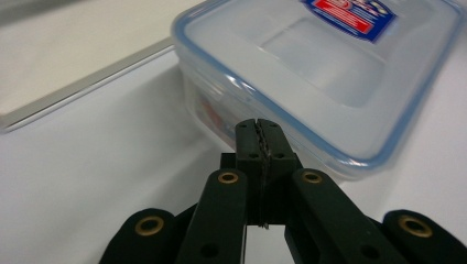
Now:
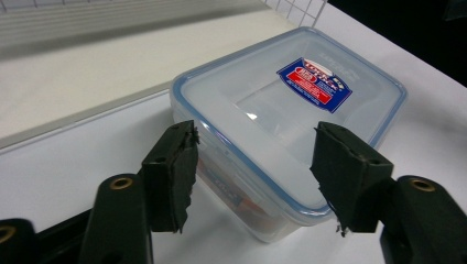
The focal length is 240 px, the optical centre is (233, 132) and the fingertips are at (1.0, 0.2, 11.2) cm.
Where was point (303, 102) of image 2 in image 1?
[338, 34]
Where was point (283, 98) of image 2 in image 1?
[312, 30]
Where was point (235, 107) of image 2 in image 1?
[259, 50]
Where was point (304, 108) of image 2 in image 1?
[340, 40]
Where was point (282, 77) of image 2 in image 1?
[307, 6]
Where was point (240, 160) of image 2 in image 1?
[268, 108]
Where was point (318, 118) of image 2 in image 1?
[359, 51]
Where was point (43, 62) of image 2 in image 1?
[45, 23]
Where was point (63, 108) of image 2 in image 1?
[76, 70]
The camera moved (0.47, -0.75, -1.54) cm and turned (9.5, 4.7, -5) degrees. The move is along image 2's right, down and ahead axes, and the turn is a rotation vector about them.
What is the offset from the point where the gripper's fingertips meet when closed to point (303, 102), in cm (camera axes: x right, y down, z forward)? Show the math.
In image 1: (338, 34)
Lens distortion: small
With the camera's turn undone = (338, 34) rotated by (-9.5, -4.7, 5) degrees = (317, 88)
Shift in x = 317 - 303 = 14 px
Pixels from centre = 317 - 233 = 84 px
Depth = (focal length × move right - pixels from centre × move ahead) / shift = (240 × 0.47 - 84 × (-1.54)) / 14 = (112.8 - (-129.36)) / 14 = 242.16 / 14 = 17.3 cm
Right of the camera = (x - centre x) × depth / focal length = (303 - 233) × 17.3 / 240 = 5.0 cm
Down from the camera = (y - centre y) × depth / focal length = (102 - 132) × 17.3 / 240 = -2.2 cm
From the fingertips = (right, down, depth) - fingertips = (5.0, -2.2, 17.3) - (1.0, 0.2, 11.2) = (4.0, -2.4, 6.1) cm
If I closed now, would that point be between the fingertips? no
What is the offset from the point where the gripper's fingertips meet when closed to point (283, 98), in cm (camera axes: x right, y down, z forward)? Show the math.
In image 1: (312, 30)
Lens distortion: small
With the camera's turn undone = (312, 30) rotated by (-9.5, -4.7, 5) degrees = (294, 82)
Shift in y = 82 - 98 = -16 px
Pixels from centre = 82 - 132 = -50 px
Depth = (focal length × move down - pixels from centre × move ahead) / shift = (240 × (-0.75) - (-50) × (-1.54)) / (-16) = (-180 - 77) / (-16) = -257 / (-16) = 16.1 cm
Right of the camera = (x - centre x) × depth / focal length = (283 - 233) × 16.1 / 240 = 3.4 cm
Down from the camera = (y - centre y) × depth / focal length = (98 - 132) × 16.1 / 240 = -2.3 cm
From the fingertips = (right, down, depth) - fingertips = (3.4, -2.3, 16.1) - (1.0, 0.2, 11.2) = (2.4, -2.5, 4.9) cm
If I closed now, would that point be between the fingertips? no
